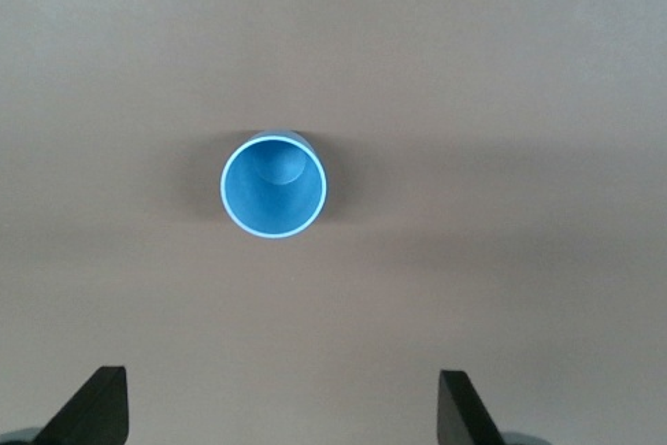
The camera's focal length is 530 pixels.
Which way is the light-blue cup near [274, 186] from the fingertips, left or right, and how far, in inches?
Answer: Estimate: 1.2 in left.
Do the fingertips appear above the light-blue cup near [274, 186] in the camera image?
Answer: No.
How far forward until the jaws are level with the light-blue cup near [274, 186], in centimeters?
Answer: The light-blue cup near [274, 186] is 33.7 cm ahead.
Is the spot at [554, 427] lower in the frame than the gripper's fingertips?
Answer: Yes.
